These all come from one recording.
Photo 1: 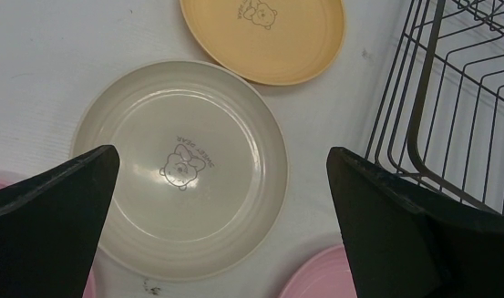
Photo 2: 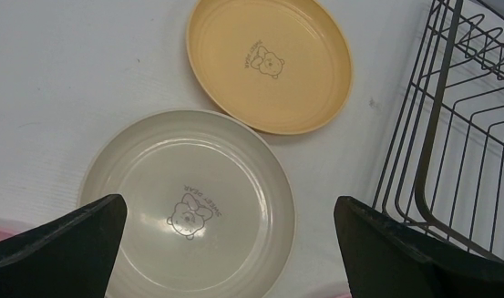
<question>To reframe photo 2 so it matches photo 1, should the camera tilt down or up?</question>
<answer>down</answer>
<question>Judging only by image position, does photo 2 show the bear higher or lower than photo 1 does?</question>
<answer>lower</answer>
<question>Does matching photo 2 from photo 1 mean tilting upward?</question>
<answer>yes</answer>
